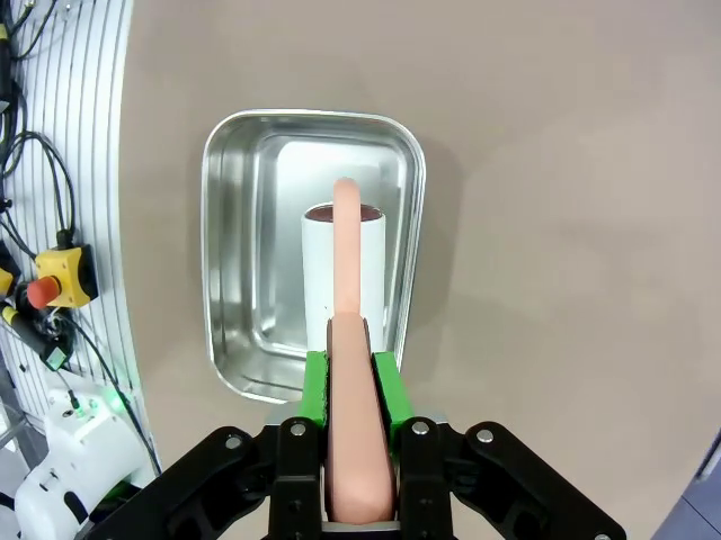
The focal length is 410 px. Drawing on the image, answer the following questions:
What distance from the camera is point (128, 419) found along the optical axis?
56.5cm

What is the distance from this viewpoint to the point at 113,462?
517 mm

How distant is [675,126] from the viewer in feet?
0.72

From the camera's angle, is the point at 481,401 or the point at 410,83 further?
the point at 481,401

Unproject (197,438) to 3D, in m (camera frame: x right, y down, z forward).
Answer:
(-0.162, 0.159, 0.360)

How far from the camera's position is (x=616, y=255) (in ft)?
0.83

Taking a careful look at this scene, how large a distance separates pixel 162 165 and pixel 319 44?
5.90 inches

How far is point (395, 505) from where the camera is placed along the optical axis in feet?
0.31

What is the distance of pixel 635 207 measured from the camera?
0.24 meters

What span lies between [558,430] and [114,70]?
0.63 metres

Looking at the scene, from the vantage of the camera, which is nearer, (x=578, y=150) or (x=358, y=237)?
(x=358, y=237)

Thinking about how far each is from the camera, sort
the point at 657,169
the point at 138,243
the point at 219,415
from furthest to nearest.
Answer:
1. the point at 219,415
2. the point at 138,243
3. the point at 657,169

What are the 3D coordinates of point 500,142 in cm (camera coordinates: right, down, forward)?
(9.1, -8.8, 24.6)

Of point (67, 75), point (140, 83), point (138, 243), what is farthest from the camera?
point (67, 75)

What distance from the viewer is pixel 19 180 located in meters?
0.47

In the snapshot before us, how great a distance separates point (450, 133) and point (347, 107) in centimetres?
6.9

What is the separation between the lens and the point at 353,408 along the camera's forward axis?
0.399 feet

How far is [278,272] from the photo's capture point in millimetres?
295

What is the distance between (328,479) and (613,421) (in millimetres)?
306

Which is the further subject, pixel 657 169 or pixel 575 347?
pixel 575 347

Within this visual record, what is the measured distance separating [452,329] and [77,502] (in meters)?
0.57

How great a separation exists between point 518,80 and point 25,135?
66.2 centimetres

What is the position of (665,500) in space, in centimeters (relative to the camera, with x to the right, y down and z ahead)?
(33.6, 24.7, 31.1)
